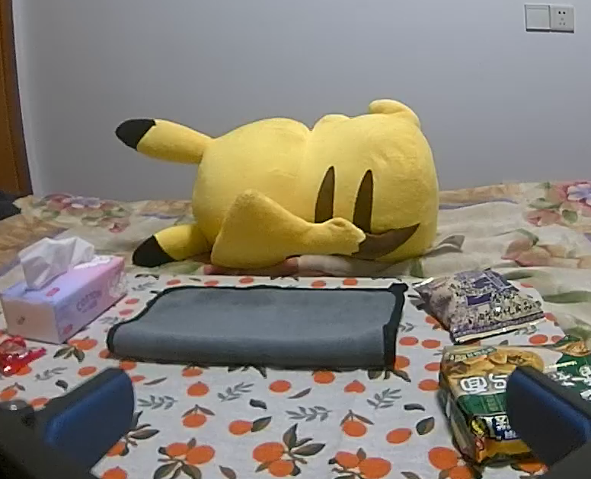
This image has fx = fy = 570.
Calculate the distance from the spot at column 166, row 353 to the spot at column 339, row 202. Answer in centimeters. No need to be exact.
37
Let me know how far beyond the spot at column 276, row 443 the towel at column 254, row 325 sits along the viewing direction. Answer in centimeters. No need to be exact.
17
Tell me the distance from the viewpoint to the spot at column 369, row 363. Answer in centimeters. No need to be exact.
53
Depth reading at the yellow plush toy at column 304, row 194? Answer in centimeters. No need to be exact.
84
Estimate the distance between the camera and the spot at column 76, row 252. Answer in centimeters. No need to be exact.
69
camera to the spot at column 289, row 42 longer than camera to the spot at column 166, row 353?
Yep
